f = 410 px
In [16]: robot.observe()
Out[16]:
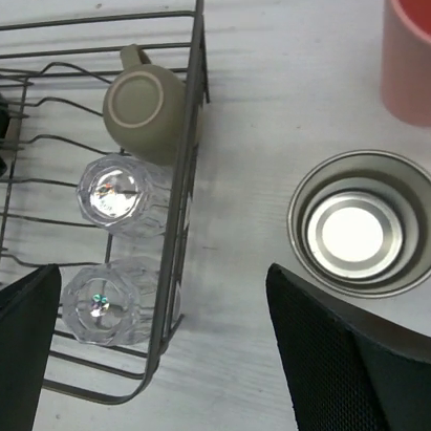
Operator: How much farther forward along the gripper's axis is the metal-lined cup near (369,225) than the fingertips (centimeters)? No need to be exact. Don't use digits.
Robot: nine centimetres
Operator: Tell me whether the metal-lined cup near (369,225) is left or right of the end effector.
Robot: right
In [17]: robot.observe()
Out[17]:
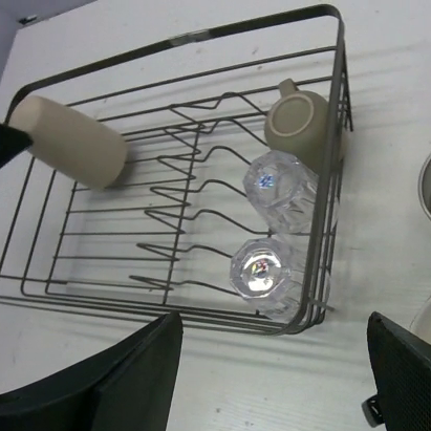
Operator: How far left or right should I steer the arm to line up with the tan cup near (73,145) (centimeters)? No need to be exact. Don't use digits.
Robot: twenty-two centimetres to the left
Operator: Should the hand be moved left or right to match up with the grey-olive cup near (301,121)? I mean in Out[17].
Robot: right
